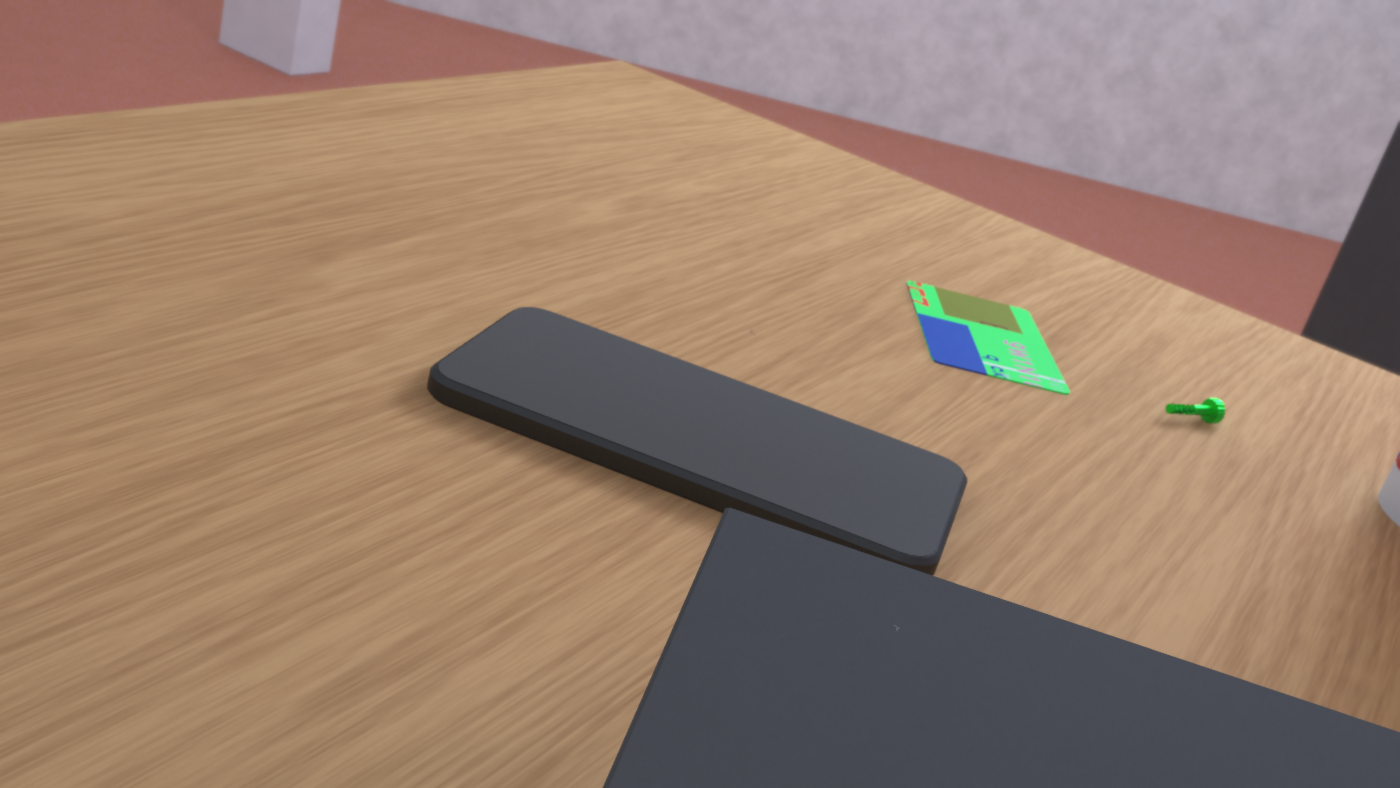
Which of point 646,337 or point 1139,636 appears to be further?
point 646,337

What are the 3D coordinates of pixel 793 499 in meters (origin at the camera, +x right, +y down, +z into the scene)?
(0.025, 0.029, 0.410)

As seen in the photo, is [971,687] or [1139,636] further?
[1139,636]

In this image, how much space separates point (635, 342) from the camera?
1.575ft

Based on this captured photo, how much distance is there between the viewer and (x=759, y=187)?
0.704m

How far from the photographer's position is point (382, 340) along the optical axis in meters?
0.453

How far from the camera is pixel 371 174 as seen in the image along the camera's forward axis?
583 millimetres

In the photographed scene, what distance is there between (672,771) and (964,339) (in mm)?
400

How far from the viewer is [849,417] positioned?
1.610 ft

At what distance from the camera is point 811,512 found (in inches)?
15.98

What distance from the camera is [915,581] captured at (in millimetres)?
271

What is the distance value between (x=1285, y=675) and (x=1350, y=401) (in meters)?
0.270

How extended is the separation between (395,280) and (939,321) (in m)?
0.219

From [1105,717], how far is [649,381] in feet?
0.760

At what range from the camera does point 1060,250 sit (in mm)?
740

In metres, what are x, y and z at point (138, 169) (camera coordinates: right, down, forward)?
(-0.196, -0.078, 0.526)

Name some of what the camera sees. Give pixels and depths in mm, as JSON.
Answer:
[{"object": "card", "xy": [984, 338], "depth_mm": 591}]
